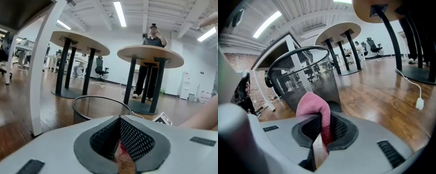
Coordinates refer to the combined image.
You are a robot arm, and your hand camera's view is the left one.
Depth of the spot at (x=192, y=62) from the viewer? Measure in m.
It's 2.369m away.

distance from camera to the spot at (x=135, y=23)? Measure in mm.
Roughly 2935mm.

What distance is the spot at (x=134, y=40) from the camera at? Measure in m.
Around 3.255m.

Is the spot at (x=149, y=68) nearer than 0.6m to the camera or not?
Nope

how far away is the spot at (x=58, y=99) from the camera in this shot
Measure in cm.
I'd say 88.8cm.

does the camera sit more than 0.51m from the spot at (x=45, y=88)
Yep

